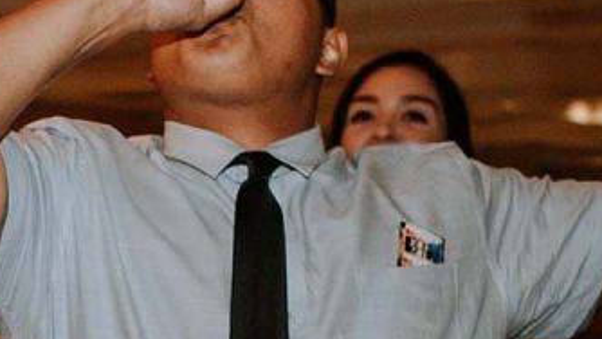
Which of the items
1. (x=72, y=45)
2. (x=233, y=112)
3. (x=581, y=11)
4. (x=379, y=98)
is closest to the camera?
(x=72, y=45)

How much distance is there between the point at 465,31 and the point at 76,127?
33.9 ft

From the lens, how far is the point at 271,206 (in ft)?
5.49

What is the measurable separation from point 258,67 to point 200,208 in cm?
17

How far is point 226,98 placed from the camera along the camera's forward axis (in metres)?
1.74

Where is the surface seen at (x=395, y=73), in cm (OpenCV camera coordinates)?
(19, -19, 322)

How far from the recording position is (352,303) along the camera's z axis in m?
1.66

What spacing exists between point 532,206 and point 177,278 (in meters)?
0.42

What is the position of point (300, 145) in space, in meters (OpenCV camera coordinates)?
(0.00, -0.03, 1.78)

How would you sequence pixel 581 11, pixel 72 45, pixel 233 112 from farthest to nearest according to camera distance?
pixel 581 11, pixel 233 112, pixel 72 45

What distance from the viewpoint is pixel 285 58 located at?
1761 mm

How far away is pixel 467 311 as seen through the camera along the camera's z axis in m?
1.72

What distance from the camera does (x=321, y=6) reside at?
1856 mm

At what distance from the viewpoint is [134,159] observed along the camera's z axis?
1714 millimetres

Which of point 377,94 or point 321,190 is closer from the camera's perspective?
point 321,190

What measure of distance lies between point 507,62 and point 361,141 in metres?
11.2

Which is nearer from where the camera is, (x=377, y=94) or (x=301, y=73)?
(x=301, y=73)

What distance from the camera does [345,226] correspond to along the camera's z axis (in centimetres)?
171

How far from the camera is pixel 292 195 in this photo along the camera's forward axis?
174 centimetres

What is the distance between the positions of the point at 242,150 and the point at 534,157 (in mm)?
21298

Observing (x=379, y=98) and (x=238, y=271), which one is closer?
(x=238, y=271)

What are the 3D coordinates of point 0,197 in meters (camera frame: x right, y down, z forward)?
(-0.29, 0.03, 1.54)

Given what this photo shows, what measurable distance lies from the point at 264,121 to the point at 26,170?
300mm
